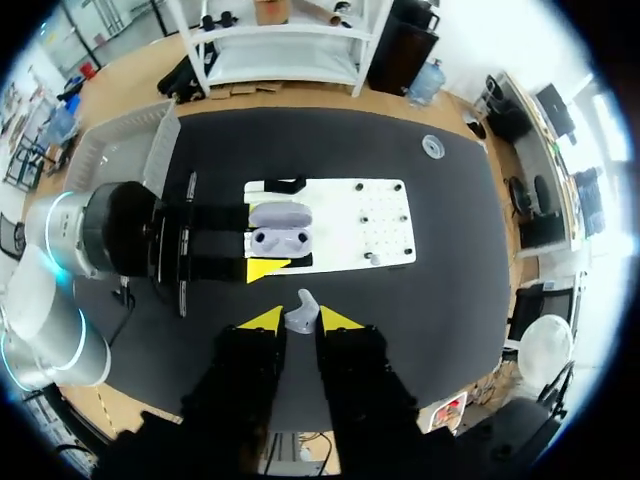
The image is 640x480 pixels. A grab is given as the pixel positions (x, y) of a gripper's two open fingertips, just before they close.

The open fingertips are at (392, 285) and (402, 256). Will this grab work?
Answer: No

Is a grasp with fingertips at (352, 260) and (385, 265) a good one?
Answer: Yes

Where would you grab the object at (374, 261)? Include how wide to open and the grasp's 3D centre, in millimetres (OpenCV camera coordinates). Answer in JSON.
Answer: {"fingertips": [[364, 274], [376, 245]], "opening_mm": 53, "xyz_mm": [103, 43, 334]}

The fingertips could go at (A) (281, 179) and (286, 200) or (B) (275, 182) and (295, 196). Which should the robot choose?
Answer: A

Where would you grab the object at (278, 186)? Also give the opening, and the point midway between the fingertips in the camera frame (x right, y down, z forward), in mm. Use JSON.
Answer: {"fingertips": [[284, 177], [286, 201]], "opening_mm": 42, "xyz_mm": [-37, -72, 344]}

